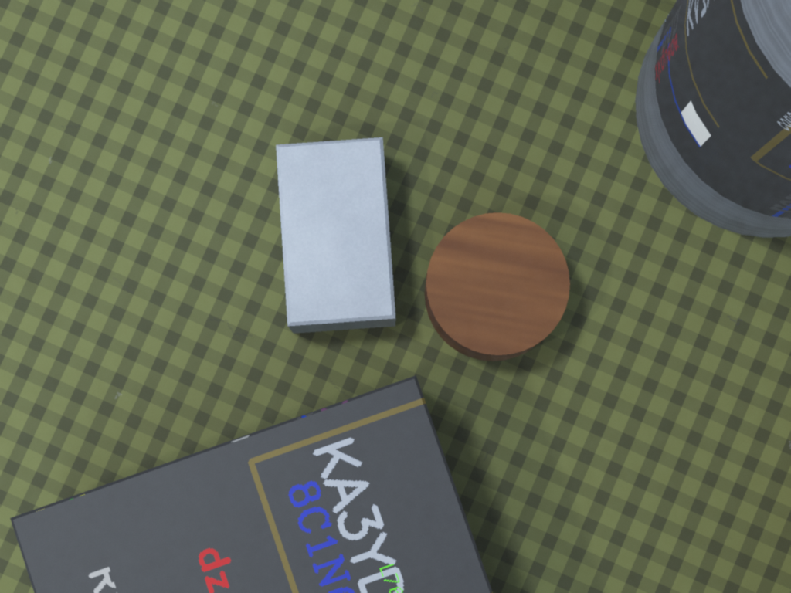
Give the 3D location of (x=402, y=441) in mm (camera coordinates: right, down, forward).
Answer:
(2, 41, 456)

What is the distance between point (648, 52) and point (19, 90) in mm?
207

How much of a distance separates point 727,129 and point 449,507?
13.1cm

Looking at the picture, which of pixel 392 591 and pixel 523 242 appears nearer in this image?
pixel 392 591

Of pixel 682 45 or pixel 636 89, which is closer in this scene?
pixel 682 45

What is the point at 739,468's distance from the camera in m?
0.52

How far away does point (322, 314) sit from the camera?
0.49m

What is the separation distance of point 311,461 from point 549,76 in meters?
0.16

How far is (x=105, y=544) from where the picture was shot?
45.3cm

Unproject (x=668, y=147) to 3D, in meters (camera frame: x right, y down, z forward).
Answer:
(0.085, -0.046, 0.496)

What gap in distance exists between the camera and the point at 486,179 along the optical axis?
52.7cm

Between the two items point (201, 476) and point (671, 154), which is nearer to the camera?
point (201, 476)

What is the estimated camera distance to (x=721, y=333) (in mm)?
522

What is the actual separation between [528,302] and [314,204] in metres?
0.07

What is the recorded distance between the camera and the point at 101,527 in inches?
17.87

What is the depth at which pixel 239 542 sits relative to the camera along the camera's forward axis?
1.488 feet

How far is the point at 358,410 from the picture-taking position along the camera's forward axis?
0.46 m
